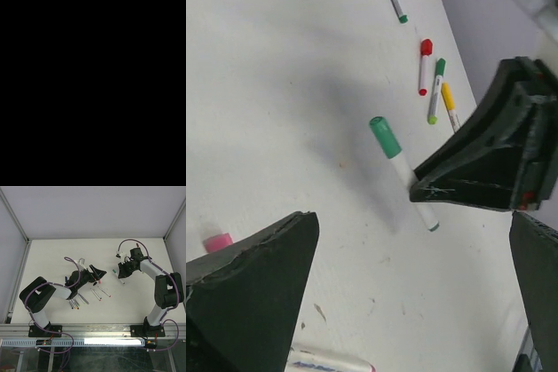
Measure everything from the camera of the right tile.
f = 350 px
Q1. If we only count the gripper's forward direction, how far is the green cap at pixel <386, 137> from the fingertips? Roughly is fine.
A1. 10 cm or so.

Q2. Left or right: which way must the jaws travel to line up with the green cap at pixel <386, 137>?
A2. Looks like left.

